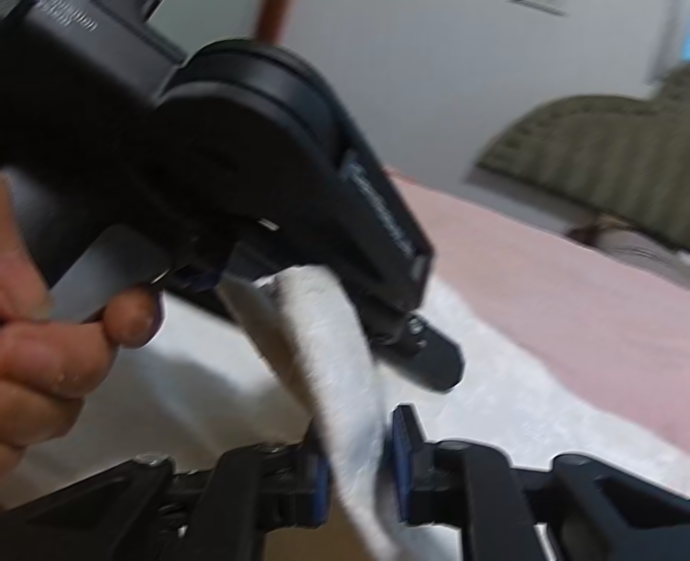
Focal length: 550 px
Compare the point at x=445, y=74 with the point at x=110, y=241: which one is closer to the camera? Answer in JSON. {"result": "point at x=110, y=241"}
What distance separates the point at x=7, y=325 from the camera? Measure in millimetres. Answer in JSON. {"result_mm": 104}
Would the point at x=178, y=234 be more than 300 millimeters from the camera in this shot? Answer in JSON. {"result": false}
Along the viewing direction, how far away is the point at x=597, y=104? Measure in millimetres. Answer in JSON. {"result_mm": 1289}
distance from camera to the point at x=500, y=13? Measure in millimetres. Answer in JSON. {"result_mm": 1378}
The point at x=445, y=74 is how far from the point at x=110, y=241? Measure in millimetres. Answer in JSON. {"result_mm": 1505}
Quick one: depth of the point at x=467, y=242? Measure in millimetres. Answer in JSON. {"result_mm": 560}
